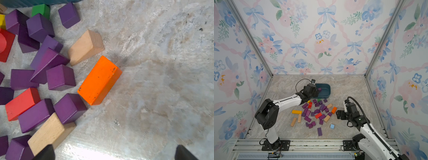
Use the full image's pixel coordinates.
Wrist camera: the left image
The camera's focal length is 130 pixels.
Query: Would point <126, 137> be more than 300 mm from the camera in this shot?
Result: no
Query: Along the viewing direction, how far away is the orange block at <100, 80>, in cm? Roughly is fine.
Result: 20 cm
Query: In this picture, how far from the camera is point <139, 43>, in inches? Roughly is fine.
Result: 8 in
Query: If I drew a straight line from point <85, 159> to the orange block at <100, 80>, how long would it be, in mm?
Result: 125 mm
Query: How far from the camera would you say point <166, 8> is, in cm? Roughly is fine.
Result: 21 cm
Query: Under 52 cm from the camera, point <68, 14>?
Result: yes
